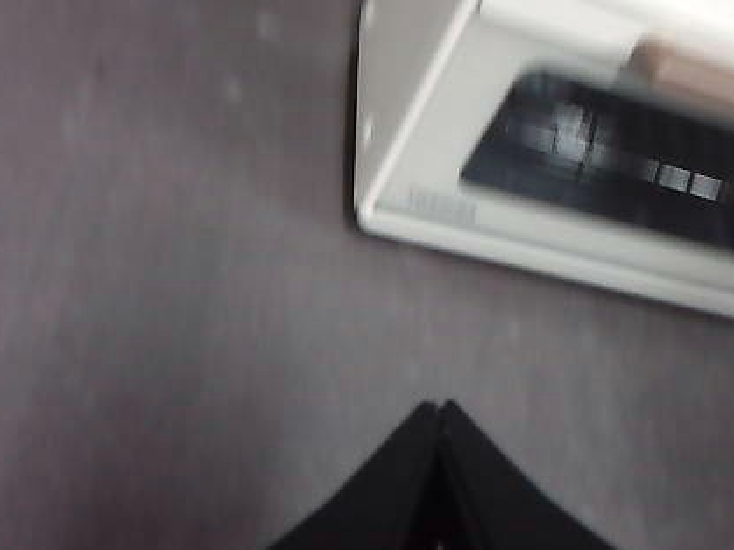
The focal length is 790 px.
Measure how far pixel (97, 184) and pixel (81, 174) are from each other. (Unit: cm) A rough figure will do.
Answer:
1
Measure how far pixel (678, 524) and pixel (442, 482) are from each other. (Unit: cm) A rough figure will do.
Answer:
36
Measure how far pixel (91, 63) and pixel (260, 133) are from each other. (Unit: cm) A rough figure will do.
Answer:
10
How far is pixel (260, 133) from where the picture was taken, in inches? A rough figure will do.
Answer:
20
